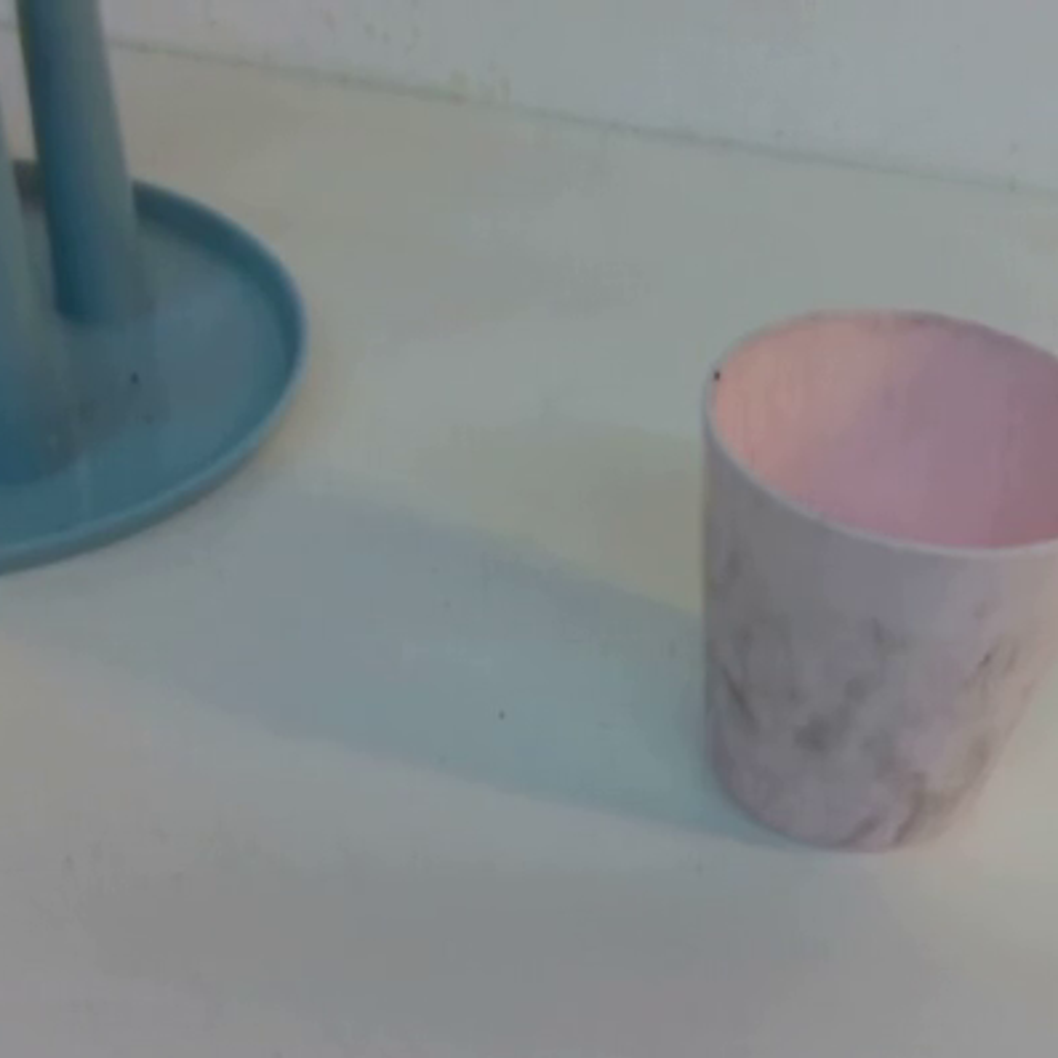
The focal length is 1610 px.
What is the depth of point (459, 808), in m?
0.309
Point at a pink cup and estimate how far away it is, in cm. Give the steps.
Location: (920, 481)
Opposite edges: (922, 315), (922, 838)
Apparent size = 838 - 315 = 523 px
Real size ≈ 10.0 cm
Distance from the camera = focal length · real size / apparent size = 1610 · 10.0 / 523 = 30.8 cm
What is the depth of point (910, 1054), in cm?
27.9
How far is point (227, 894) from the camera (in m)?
0.287
